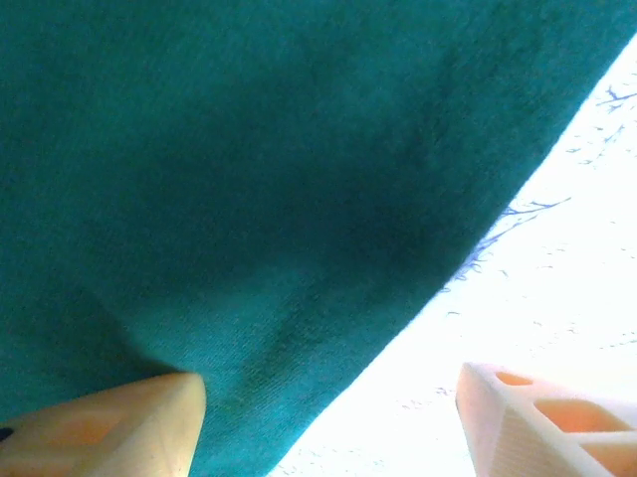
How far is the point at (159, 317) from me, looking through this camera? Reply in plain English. The point at (159, 317) sits about 7.8 cm away.
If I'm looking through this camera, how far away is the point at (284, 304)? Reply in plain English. I'd say 8.4 cm.
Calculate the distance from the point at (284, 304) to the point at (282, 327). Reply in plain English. About 0.7 cm apart.
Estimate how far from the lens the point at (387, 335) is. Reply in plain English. Estimated at 9.8 cm.
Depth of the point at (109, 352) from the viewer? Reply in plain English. Its depth is about 8.1 cm.
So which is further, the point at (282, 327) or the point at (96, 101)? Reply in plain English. The point at (282, 327), I'd say.
